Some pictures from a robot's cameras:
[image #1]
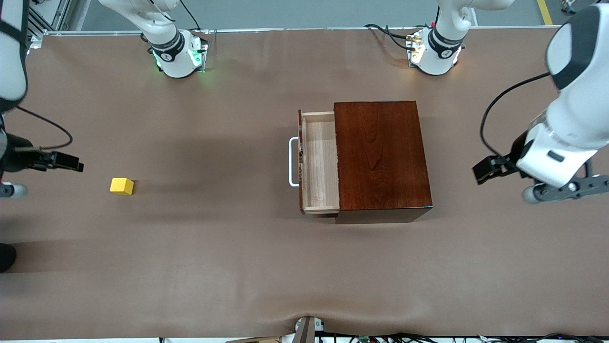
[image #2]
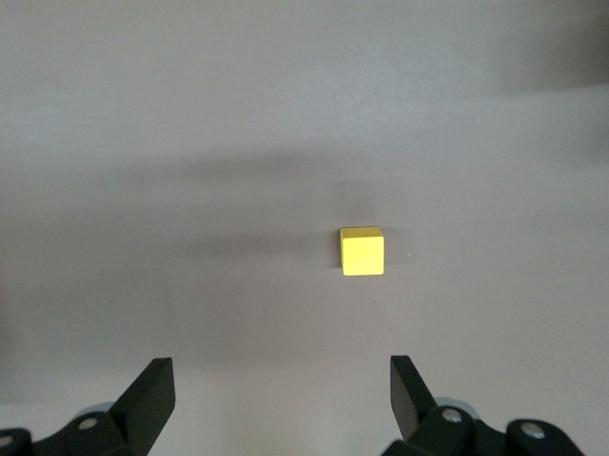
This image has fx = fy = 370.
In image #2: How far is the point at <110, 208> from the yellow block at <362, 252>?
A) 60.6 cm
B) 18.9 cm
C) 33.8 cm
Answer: C
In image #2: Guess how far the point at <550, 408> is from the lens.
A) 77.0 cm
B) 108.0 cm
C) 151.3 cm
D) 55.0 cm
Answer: D
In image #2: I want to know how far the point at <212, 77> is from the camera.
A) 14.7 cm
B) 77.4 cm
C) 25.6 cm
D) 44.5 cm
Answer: D
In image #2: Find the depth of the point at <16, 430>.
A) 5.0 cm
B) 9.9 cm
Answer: B
